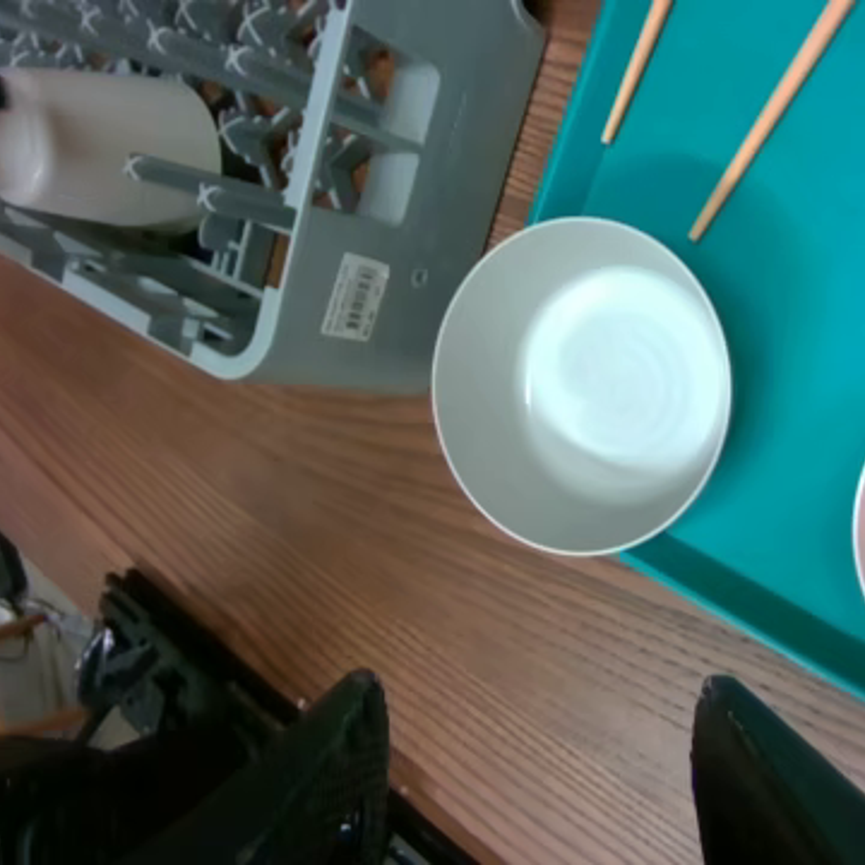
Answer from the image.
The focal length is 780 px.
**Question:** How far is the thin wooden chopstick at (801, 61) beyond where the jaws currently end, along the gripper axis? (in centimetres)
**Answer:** 23.1

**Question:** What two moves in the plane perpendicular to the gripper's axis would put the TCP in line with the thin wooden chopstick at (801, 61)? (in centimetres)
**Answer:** right: 9.2; up: 7.6

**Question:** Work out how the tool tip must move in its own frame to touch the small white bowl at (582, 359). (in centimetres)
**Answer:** right: 1.8; down: 3.6; forward: 23.4

